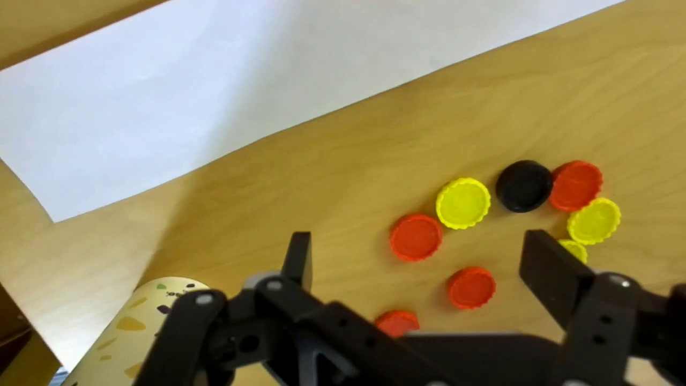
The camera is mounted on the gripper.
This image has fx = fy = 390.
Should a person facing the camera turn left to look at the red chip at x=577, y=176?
yes

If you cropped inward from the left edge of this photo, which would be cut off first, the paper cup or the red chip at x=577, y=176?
the paper cup

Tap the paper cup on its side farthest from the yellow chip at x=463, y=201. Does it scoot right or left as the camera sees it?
right

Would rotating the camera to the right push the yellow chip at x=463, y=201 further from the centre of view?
no

